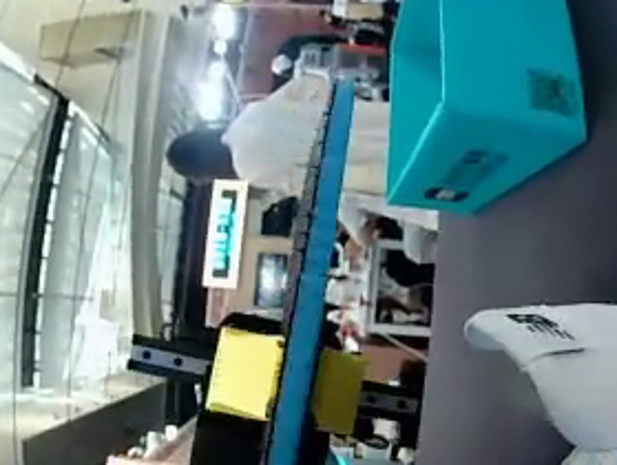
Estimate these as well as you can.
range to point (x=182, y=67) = 20.1 feet.
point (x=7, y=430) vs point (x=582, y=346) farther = Point (x=7, y=430).
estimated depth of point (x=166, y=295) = 22.0 feet.
